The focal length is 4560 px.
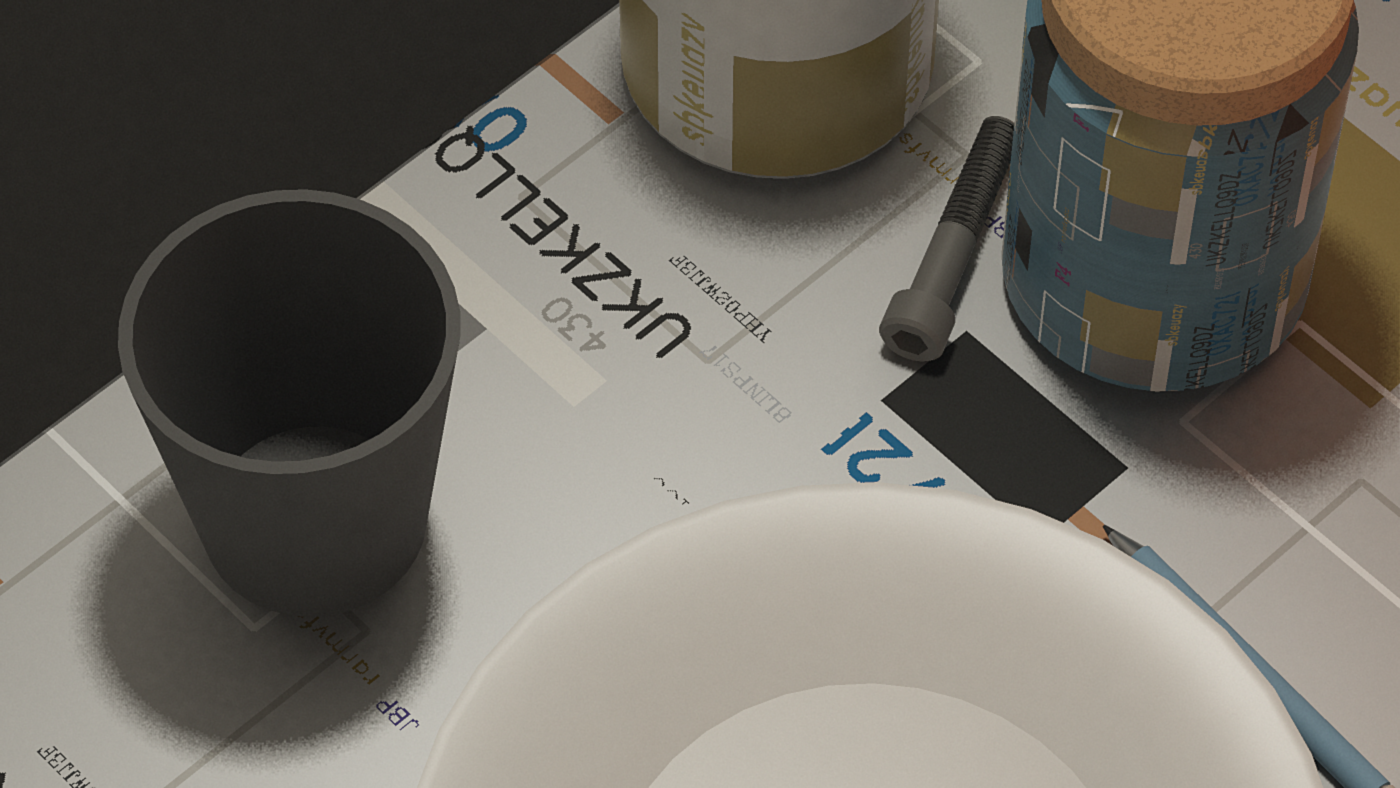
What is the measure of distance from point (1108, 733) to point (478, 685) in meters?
0.135

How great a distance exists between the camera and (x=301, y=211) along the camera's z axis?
0.967 metres

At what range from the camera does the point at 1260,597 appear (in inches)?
39.38

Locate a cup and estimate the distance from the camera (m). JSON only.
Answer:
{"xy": [297, 378], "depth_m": 1.007}

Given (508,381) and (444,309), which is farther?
(508,381)

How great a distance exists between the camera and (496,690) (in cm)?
96.7

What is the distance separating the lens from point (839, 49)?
101.9 centimetres

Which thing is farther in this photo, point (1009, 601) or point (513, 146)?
point (513, 146)

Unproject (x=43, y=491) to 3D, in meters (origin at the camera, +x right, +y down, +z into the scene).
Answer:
(-0.146, 0.022, 1.014)

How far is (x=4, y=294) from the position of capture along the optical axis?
153.4 centimetres

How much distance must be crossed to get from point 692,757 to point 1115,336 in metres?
0.134

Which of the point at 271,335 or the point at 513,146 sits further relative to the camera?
the point at 513,146

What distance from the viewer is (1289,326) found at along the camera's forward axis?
1027 millimetres

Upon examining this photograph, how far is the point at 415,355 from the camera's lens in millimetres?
981

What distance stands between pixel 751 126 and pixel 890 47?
0.037m

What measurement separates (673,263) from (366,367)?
3.40 inches

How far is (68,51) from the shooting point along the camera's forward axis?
4.817ft

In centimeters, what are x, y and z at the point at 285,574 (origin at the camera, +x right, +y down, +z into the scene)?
(-8.9, 3.9, 97.6)
